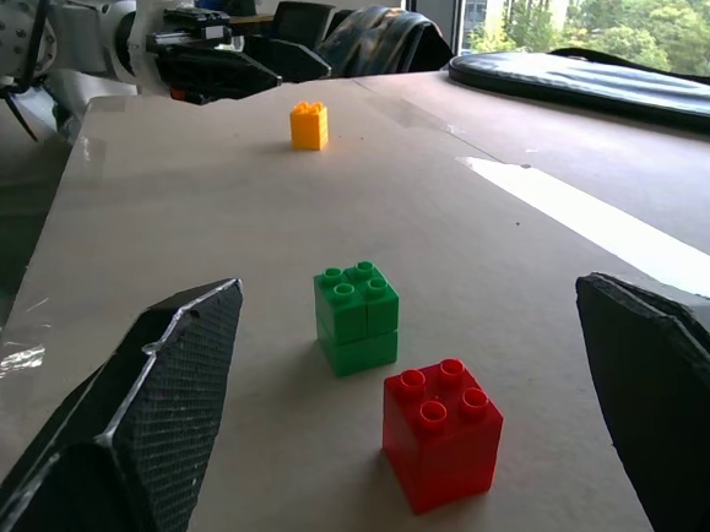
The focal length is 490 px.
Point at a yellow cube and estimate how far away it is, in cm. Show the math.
Location: (309, 125)
Edge pixels: (309, 102), (309, 151)
Apparent span = 151 − 102 = 49 px
Actual span ≈ 4.8 cm
Distance = focal length × actual span ÷ apparent span = 490 × 4.8 ÷ 49 = 48.0 cm
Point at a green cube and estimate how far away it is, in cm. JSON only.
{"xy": [356, 315], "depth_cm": 21.1}
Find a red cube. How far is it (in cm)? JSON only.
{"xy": [439, 432], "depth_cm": 15.3}
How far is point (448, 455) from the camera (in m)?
0.157
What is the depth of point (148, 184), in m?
0.415
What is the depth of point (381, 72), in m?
0.981
